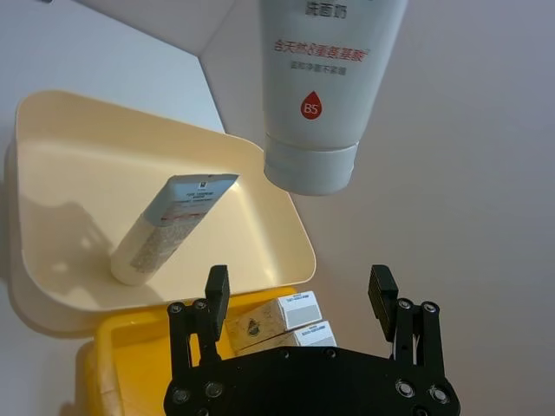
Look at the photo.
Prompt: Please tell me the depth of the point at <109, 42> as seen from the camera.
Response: 59.1 centimetres

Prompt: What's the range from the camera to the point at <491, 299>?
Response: 33.8 centimetres

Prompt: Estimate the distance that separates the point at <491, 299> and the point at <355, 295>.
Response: 15.7 centimetres

